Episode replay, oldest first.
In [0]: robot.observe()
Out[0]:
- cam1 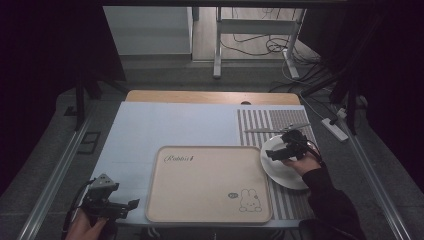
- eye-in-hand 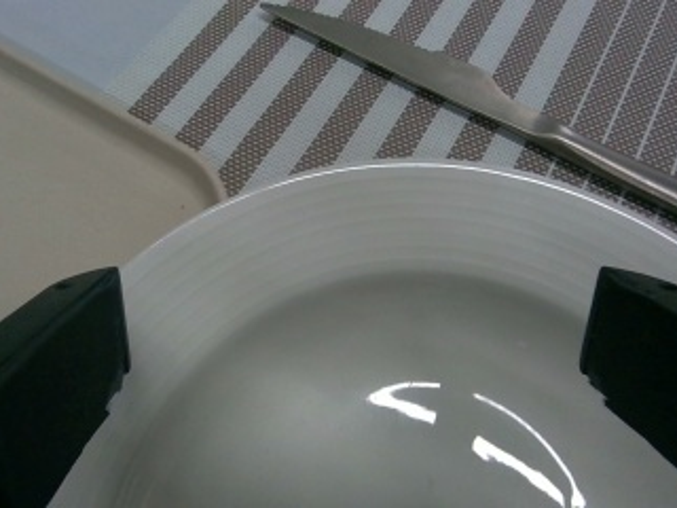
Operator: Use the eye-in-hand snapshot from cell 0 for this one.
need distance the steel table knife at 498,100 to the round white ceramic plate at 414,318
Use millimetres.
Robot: 99
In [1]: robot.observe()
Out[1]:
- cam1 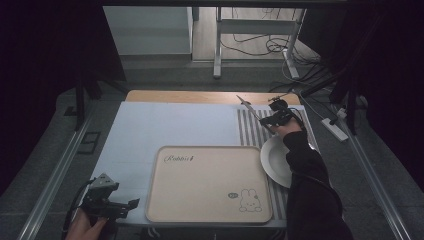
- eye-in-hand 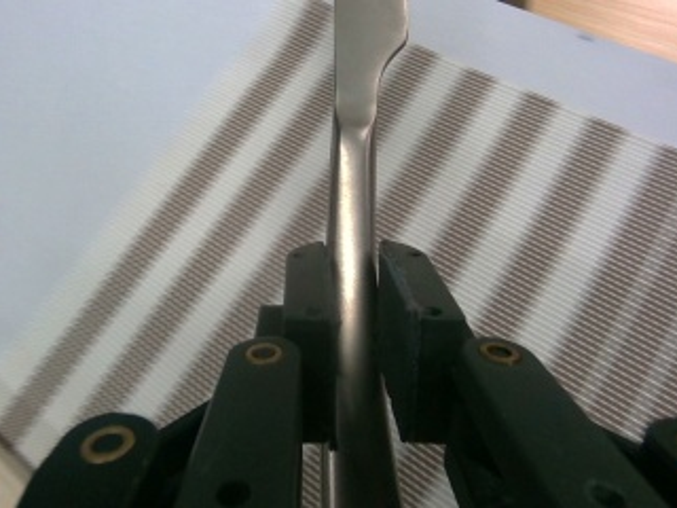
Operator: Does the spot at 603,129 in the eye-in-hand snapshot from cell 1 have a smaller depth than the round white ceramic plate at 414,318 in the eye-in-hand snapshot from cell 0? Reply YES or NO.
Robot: NO
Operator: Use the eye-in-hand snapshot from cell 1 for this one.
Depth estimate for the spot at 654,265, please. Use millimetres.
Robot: 141
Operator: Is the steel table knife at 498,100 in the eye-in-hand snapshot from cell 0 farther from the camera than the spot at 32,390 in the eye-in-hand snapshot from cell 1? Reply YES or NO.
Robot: YES
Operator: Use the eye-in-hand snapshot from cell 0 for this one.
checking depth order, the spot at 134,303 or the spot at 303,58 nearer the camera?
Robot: spot at 134,303
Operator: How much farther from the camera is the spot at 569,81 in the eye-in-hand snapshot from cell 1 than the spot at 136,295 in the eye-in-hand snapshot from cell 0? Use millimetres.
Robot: 52
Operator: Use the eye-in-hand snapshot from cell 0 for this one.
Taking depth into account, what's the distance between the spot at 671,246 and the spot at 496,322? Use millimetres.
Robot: 46
